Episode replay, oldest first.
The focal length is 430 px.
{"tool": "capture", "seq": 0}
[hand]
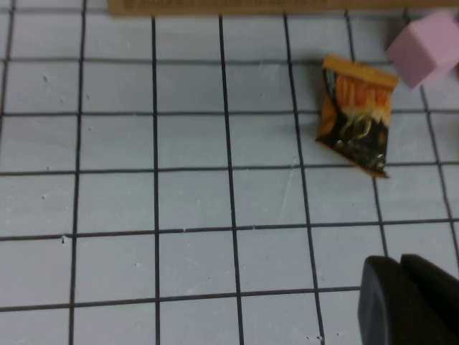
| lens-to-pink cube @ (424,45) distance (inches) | 11.5 |
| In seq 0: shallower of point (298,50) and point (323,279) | point (323,279) |
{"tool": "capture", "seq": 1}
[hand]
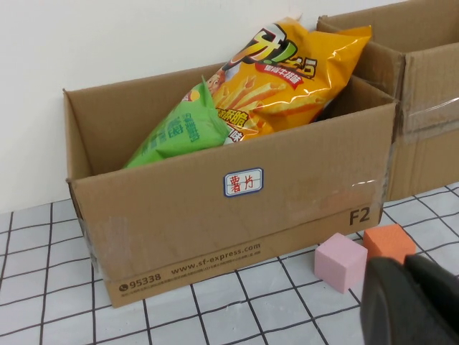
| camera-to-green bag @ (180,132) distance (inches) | 15.5 |
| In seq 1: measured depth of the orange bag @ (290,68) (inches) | 18.7 |
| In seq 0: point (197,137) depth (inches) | 11.5 |
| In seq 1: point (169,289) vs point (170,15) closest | point (169,289) |
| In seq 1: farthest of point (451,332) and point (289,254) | point (289,254) |
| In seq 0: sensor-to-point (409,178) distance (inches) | 11.7 |
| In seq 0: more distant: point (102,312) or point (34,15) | point (34,15) |
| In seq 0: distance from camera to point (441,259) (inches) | 11.1 |
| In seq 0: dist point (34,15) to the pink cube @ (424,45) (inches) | 10.6 |
